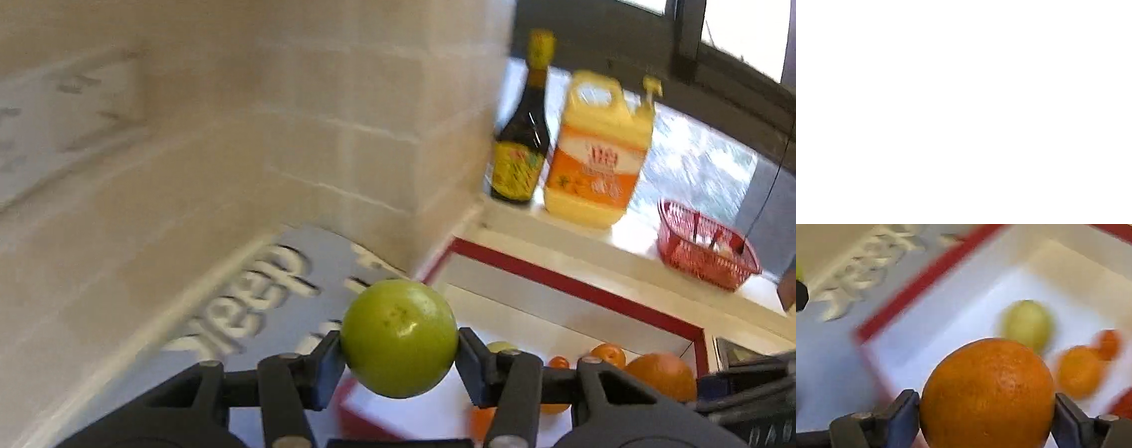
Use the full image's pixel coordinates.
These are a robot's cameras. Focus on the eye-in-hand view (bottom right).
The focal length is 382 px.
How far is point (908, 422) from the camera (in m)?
0.108
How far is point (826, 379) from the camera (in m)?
0.390
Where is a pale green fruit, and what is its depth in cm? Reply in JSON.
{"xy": [1027, 325], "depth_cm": 27.8}
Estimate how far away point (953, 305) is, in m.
0.359
